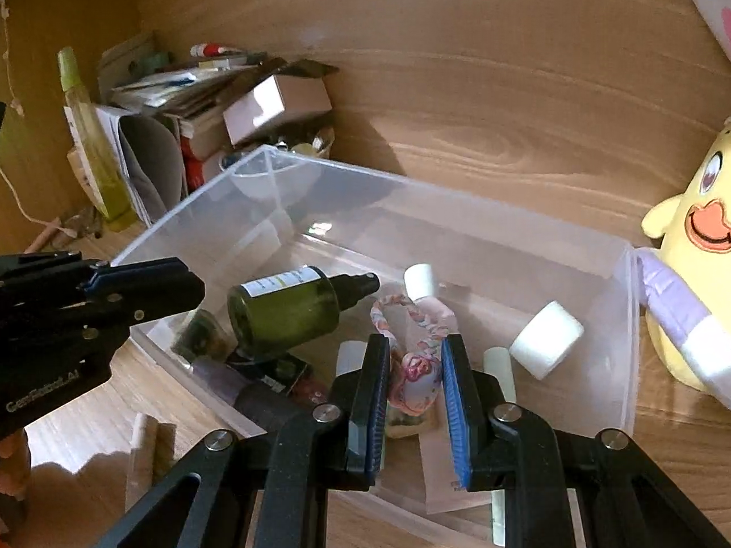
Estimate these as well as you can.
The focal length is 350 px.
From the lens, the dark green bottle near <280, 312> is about 16.6 centimetres away.
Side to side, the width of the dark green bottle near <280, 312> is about 3.8 centimetres.
